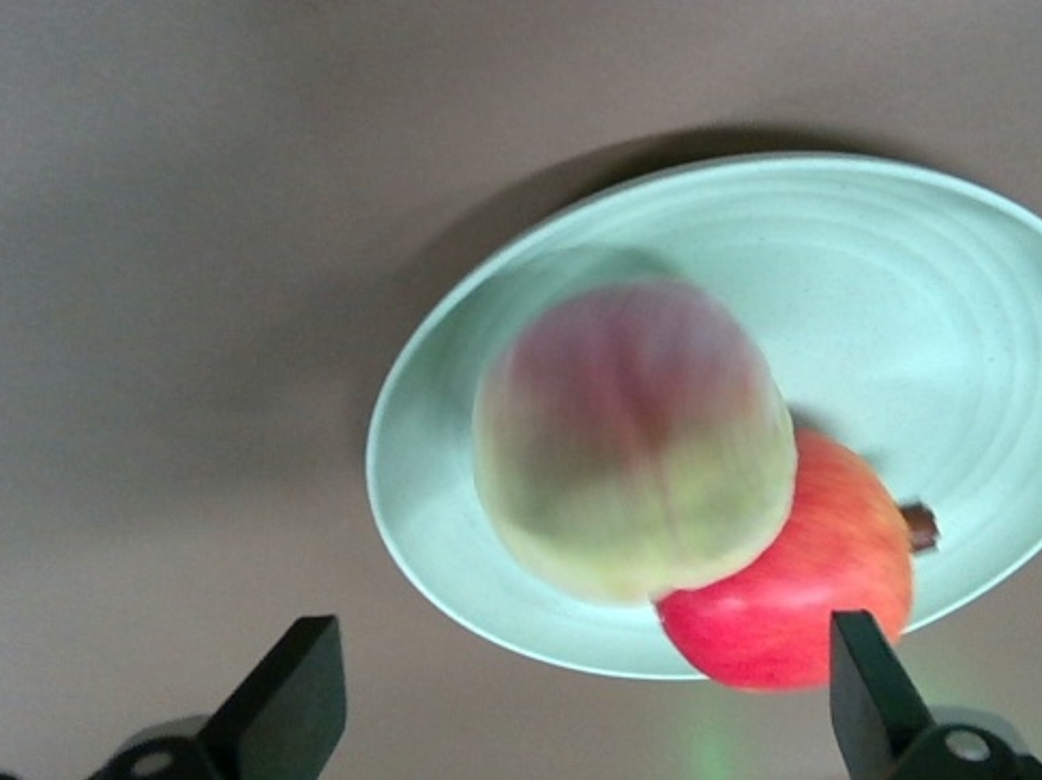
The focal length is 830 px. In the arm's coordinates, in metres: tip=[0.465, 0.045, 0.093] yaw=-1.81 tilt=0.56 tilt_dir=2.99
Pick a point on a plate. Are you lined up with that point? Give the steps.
Plate: pixel (959, 326)
Where the gripper would land: (585, 513)
Gap right in the image ≈ 0.111 m
Gap up in the image ≈ -0.004 m
Image right, in the arm's axes = (cos(yaw), sin(yaw)) = (cos(-1.81), sin(-1.81)) = (-0.237, -0.972)
Image up, in the arm's axes = (-sin(yaw), cos(yaw)) = (0.972, -0.237)
Move = gap right × image right + gap up × image up = 0.111 × (-0.237, -0.972) + (-0.004) × (0.972, -0.237) = (-0.030, -0.107) m
Goal = tip + move = (0.465, 0.045) + (-0.030, -0.107) = (0.435, -0.062) m
Length of the move = √((-0.030)² + (-0.107)²) = 0.111 m
Lined up (within 0.02 m)? 0.111 ≥ 0.02, so no
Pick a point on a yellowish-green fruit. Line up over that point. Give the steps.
Yellowish-green fruit: pixel (633, 444)
Where the gripper would land: (585, 513)
Gap right in the image ≈ 0.011 m
Gap up in the image ≈ 0.012 m
Image right, in the arm's axes = (cos(yaw), sin(yaw)) = (cos(-1.81), sin(-1.81)) = (-0.237, -0.972)
Image up, in the arm's axes = (-sin(yaw), cos(yaw)) = (0.972, -0.237)
Move = gap right × image right + gap up × image up = 0.011 × (-0.237, -0.972) + 0.012 × (0.972, -0.237) = (0.009, -0.014) m
Goal = tip + move = (0.465, 0.045) + (0.009, -0.014) = (0.474, 0.031) m
Length of the move = √(0.009² + (-0.014)²) = 0.017 m
Lined up before the move (within 0.02 m)? 0.017 < 0.02, so yes
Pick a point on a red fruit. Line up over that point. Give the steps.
Red fruit: pixel (809, 573)
Where the gripper would land: (585, 513)
Gap right in the image ≈ 0.058 m
Gap up in the image ≈ -0.039 m
Image right, in the arm's axes = (cos(yaw), sin(yaw)) = (cos(-1.81), sin(-1.81)) = (-0.237, -0.972)
Image up, in the arm's axes = (-sin(yaw), cos(yaw)) = (0.972, -0.237)
Move = gap right × image right + gap up × image up = 0.058 × (-0.237, -0.972) + (-0.039) × (0.972, -0.237) = (-0.052, -0.047) m
Goal = tip + move = (0.465, 0.045) + (-0.052, -0.047) = (0.413, -0.002) m
Length of the move = √((-0.052)² + (-0.047)²) = 0.070 m
Lined up before the move (within 0.02 m)? 0.070 ≥ 0.02, so no
